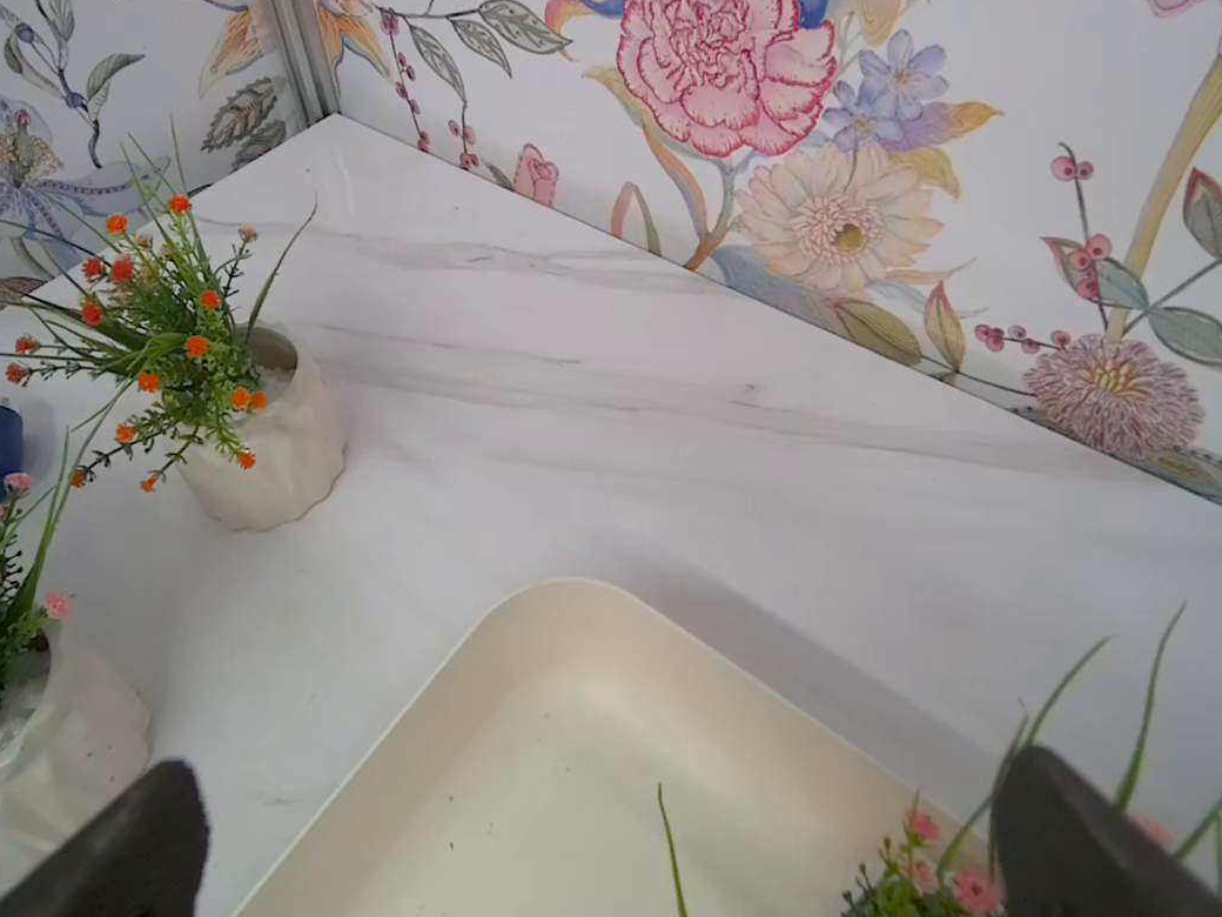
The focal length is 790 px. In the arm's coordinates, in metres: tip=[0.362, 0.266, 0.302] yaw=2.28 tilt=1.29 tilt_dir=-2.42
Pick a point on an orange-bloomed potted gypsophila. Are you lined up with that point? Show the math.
Orange-bloomed potted gypsophila: pixel (170, 337)
Going straight down, the gripper lands: below the image
Error right in the image ≈ -0.206 m
Error up in the image ≈ 0.248 m
Image right, in the arm's axes = (cos(yaw), sin(yaw)) = (cos(2.28), sin(2.28)) = (-0.651, 0.759)
Image up, in the arm's axes = (-sin(yaw), cos(yaw)) = (-0.759, -0.651)
Move = error right × image right + error up × image up = -0.206 × (-0.651, 0.759) + 0.248 × (-0.759, -0.651) = (-0.054, -0.318) m
Target = tip + move = (0.362, 0.266) + (-0.054, -0.318) = (0.308, -0.052) m
Distance to move = √((-0.054)² + (-0.318)²) = 0.323 m
Lined up (within 0.02 m)? 0.323 ≥ 0.02, so no
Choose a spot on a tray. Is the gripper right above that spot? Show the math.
Tray: pixel (484, 843)
Going straight down, the gripper lands: below the image
Error right in the image ≈ -0.056 m
Error up in the image ≈ 0.090 m
Image right, in the arm's axes = (cos(yaw), sin(yaw)) = (cos(2.28), sin(2.28)) = (-0.651, 0.759)
Image up, in the arm's axes = (-sin(yaw), cos(yaw)) = (-0.759, -0.651)
Move = error right × image right + error up × image up = -0.056 × (-0.651, 0.759) + 0.090 × (-0.759, -0.651) = (-0.032, -0.101) m
Target = tip + move = (0.362, 0.266) + (-0.032, -0.101) = (0.330, 0.165) m
Distance to move = √((-0.032)² + (-0.101)²) = 0.106 m
Lined up (within 0.02 m)? 0.106 ≥ 0.02, so no
